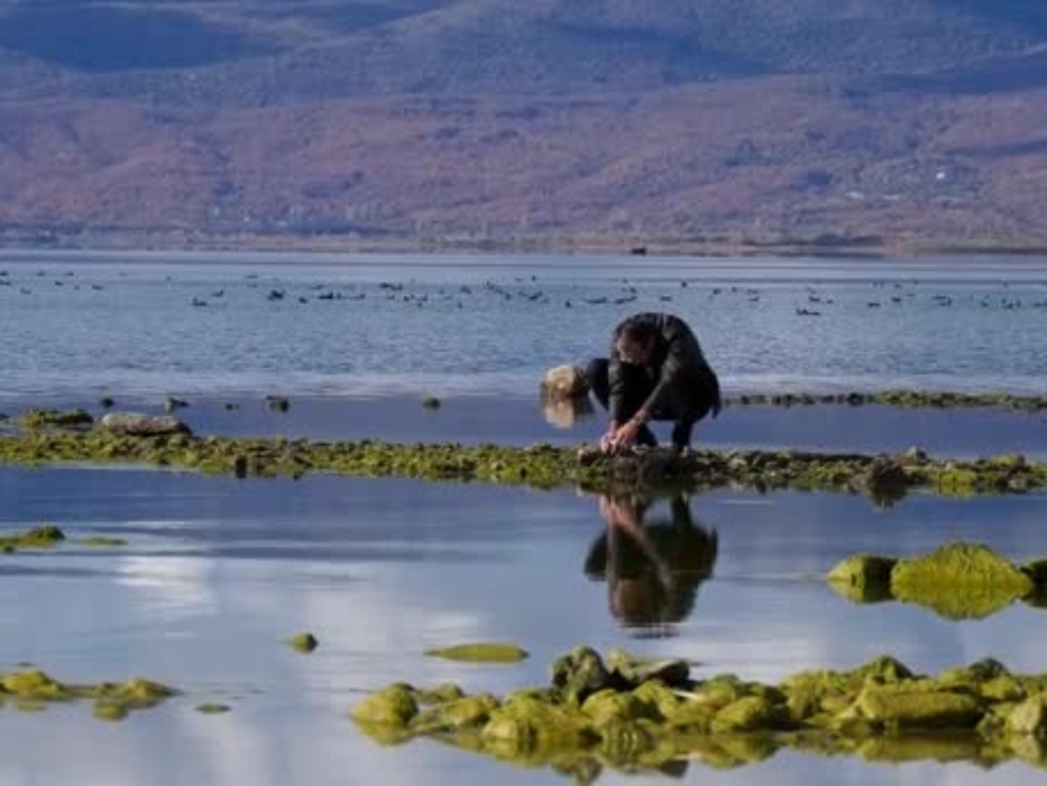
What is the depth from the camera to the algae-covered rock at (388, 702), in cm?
1671.9
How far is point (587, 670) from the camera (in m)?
16.906
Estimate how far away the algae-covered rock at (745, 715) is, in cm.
1648.4
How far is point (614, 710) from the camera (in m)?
16.484
